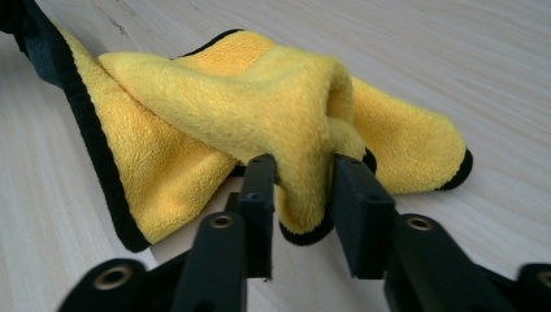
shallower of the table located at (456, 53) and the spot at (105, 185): The spot at (105, 185).
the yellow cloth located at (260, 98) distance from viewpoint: 11.8 centimeters.
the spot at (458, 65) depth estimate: 22.0 centimeters.
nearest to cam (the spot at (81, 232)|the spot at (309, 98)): The spot at (309, 98).
